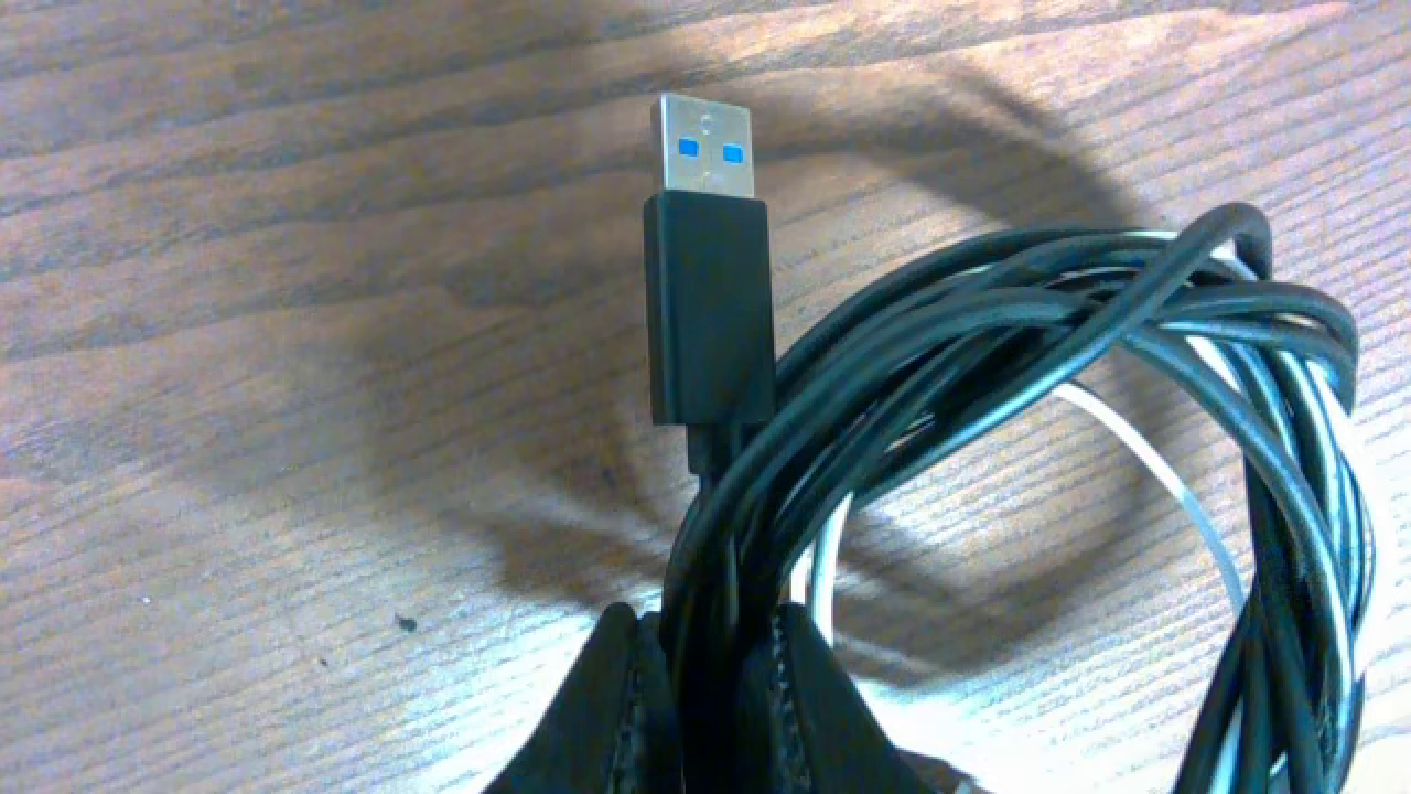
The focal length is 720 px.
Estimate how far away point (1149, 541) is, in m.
0.162
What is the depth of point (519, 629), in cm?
14.1
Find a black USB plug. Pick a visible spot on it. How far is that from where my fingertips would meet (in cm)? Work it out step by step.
Where the fingertips would meet: pixel (703, 651), depth ≈ 9.5 cm
Black USB plug: pixel (702, 212), depth ≈ 9.5 cm
Ahead = object depth - fingertip depth = 9.5 - 9.5 = 0.0 cm
Right of the fingertips ≈ 0.0 cm
Down from the fingertips ≈ -5.8 cm
Distance = √(ahead² + right² + down²) = √(0.0² + 0.0² + (-5.8)²) = 5.8 cm
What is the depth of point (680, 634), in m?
0.086
